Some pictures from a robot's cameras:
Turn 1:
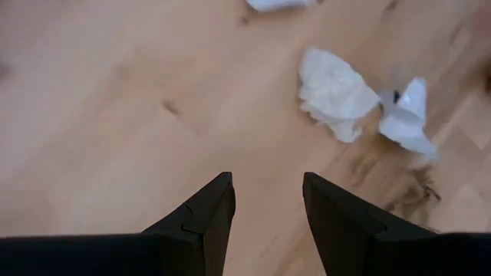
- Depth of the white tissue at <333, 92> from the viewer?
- 20.0 cm
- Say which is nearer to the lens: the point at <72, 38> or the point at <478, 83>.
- the point at <72, 38>
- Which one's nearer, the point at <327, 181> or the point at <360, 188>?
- the point at <327, 181>
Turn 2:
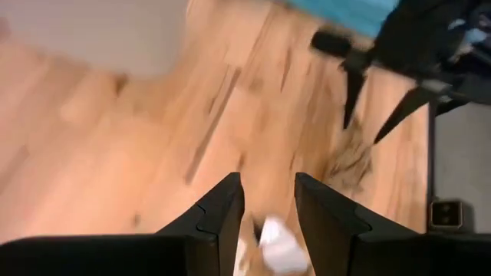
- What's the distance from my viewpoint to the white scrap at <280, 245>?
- 29.3 cm
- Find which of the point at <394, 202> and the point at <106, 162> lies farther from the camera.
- the point at <394, 202>
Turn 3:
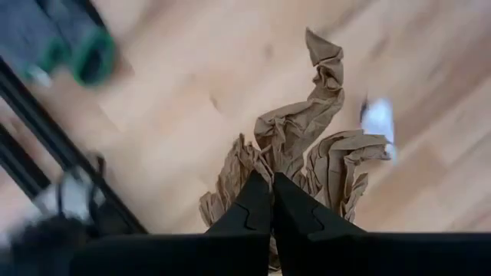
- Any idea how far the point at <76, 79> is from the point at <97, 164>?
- 11.0 cm
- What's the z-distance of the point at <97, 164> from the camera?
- 31.9 cm
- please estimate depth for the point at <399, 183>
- 31.6 cm
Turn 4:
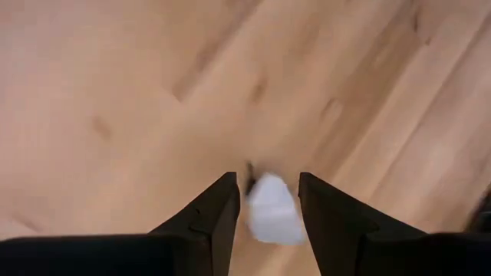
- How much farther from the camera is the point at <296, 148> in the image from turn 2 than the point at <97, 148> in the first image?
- 18.3 cm
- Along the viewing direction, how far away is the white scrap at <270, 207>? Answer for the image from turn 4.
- 21.7 cm
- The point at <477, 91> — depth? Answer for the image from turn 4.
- 30.5 cm
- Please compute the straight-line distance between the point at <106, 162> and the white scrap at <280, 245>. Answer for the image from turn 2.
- 22.5 cm
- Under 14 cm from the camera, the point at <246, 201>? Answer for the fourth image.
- no
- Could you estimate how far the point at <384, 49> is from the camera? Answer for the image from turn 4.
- 27.1 cm
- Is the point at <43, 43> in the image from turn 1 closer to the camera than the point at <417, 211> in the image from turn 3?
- yes
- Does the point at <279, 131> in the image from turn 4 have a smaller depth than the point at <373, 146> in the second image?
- yes
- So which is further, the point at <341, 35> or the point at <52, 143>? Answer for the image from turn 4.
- the point at <341, 35>
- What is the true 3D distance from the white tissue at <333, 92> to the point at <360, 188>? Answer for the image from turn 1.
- 9.4 cm
